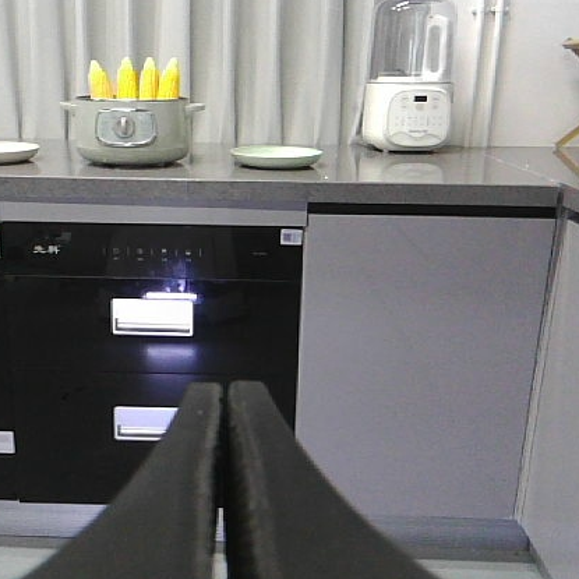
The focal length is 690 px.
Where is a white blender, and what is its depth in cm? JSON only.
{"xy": [409, 94], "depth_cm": 164.7}
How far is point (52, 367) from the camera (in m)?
1.421
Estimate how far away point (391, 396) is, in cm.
141.2
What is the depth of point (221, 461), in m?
0.095
